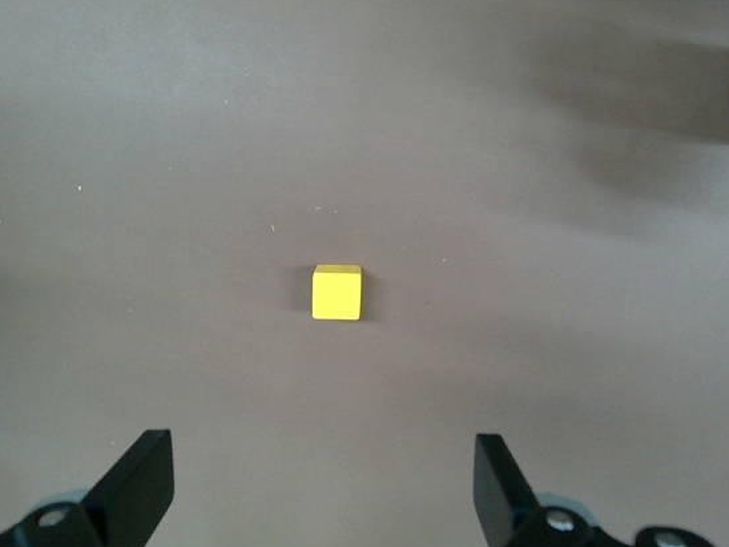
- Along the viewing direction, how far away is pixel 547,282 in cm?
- 58.0 centimeters
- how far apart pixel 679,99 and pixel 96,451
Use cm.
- 78.1 centimeters
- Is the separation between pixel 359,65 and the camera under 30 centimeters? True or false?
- false
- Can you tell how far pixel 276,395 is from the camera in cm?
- 61.1 centimeters
